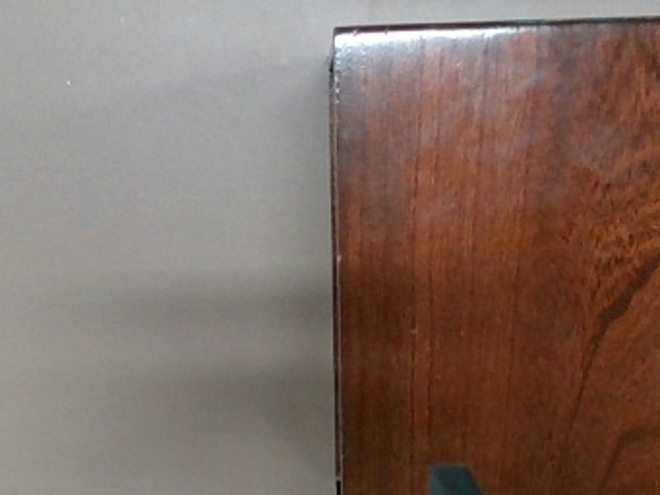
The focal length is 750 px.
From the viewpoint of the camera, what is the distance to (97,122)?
56.4 cm

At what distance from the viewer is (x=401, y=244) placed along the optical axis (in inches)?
14.70

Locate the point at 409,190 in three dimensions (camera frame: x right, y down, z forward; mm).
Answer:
(38, -28, 369)

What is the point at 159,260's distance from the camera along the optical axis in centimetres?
58.5

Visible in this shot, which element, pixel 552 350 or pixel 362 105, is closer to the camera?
pixel 362 105

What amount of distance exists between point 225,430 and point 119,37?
0.323 m

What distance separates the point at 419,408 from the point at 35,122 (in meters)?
0.370

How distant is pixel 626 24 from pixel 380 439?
0.234 metres

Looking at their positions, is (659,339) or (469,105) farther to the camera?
(659,339)

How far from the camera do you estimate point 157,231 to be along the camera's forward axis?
58.1 centimetres

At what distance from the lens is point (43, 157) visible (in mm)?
568

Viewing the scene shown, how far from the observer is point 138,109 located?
56.3cm

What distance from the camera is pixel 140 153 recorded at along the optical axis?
570mm

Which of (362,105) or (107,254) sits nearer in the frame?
(362,105)

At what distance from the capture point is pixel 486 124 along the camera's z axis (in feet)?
1.196

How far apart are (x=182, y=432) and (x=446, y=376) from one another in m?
0.299

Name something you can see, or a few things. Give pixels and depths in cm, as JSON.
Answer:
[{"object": "box", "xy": [599, 316], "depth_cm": 38.4}]

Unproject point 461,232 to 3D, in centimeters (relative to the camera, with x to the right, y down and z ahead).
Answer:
(6.3, -0.8, 37.3)
